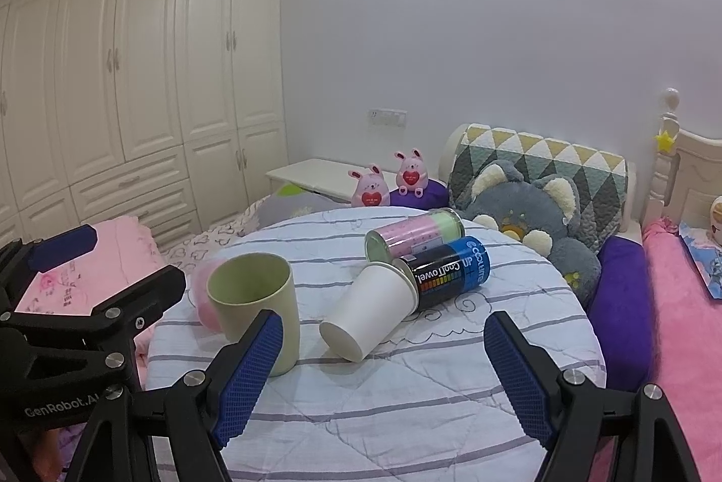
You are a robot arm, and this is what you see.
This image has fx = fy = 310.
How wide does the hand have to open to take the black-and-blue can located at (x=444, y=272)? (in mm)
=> 61 mm
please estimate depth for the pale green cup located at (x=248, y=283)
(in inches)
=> 10.9 in
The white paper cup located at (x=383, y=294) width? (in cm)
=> 5.8 cm
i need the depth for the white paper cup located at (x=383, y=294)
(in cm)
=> 29.5 cm
